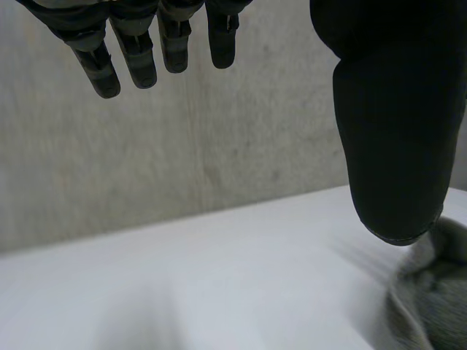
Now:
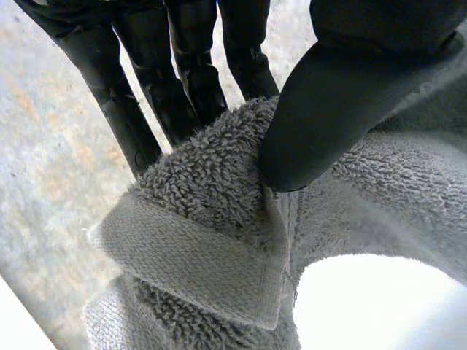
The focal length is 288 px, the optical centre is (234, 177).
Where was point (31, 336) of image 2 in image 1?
out of view
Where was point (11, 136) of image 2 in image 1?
out of view
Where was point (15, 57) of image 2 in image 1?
out of view
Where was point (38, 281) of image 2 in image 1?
out of view
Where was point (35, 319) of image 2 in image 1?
out of view
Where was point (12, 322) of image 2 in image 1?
out of view
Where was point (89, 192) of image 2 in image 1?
[20, 77]
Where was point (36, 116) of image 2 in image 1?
out of view
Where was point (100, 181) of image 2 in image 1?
[37, 72]
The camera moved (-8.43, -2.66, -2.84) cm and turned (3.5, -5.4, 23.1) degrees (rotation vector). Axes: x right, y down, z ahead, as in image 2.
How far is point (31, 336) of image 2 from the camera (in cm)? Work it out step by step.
In image 1: out of view, so can't triangulate
Depth ≈ 60.4 cm
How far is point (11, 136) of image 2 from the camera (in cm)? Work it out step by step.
In image 1: out of view, so can't triangulate
Depth ≈ 59.9 cm
